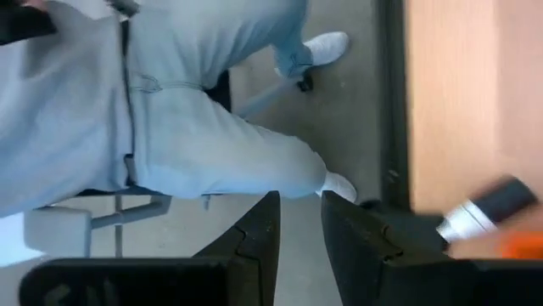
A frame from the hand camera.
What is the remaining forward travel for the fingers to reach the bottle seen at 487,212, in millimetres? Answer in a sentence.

In the pointing direction, the distance still to close between the jaws and the bottle seen at 487,212 is 26 millimeters.

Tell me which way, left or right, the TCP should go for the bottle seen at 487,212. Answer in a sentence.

Relative to the gripper, the bottle seen at 487,212 is on the right.

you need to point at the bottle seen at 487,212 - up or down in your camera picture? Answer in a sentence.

In my own camera frame, to point at the bottle seen at 487,212 I have to go down.

